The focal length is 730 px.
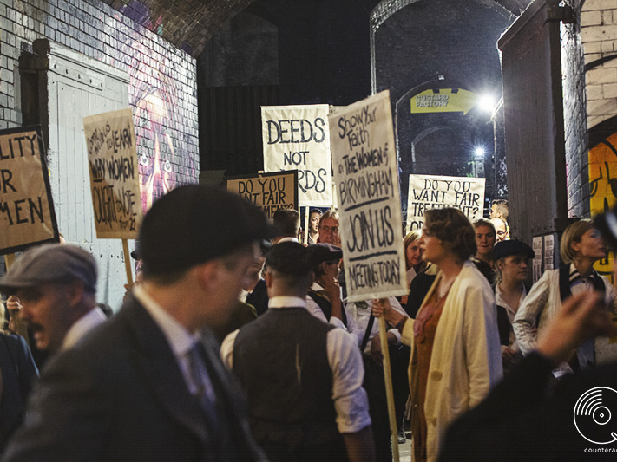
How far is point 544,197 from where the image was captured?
838 cm

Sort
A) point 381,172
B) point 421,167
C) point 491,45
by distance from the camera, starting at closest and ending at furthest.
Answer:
point 381,172
point 491,45
point 421,167

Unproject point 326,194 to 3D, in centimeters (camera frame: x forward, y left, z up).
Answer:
(920, -23, 46)

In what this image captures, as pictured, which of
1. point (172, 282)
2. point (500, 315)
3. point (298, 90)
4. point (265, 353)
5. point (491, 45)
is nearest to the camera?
point (172, 282)

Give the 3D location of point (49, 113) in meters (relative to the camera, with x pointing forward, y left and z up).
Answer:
(8.24, 2.93, 1.33)

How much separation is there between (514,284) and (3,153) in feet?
12.4

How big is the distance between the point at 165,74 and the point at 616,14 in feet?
23.4

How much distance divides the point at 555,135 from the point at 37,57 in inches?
227

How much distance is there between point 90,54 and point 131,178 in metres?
4.94

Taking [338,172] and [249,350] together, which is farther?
[338,172]

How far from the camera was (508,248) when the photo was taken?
5464 millimetres

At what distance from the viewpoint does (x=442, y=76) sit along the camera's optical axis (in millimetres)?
36540

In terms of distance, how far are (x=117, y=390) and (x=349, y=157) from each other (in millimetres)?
3527

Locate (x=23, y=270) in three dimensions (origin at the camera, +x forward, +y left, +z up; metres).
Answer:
(2.45, 0.96, -0.13)

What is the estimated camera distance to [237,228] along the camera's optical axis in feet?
5.22

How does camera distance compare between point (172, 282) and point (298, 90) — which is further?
point (298, 90)

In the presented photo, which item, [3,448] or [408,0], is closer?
[3,448]

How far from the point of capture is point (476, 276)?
3.77 m

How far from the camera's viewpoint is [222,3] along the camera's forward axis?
12550 mm

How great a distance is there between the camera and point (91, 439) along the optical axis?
133 centimetres

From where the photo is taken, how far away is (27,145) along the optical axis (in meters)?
4.96

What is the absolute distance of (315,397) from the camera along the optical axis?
3.16 meters

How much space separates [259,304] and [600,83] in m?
4.24
